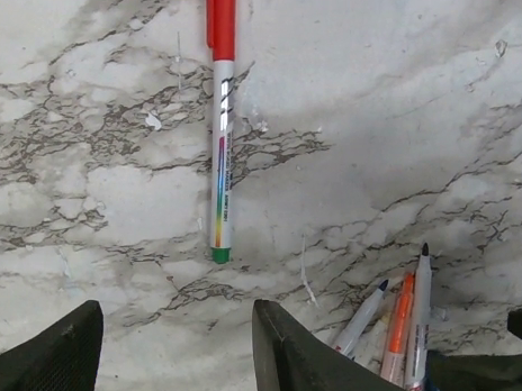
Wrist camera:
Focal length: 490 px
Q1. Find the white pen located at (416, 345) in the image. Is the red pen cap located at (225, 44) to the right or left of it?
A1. Left

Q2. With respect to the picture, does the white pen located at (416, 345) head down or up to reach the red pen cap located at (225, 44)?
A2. Up

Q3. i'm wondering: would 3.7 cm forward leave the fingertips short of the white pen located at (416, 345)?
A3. Yes

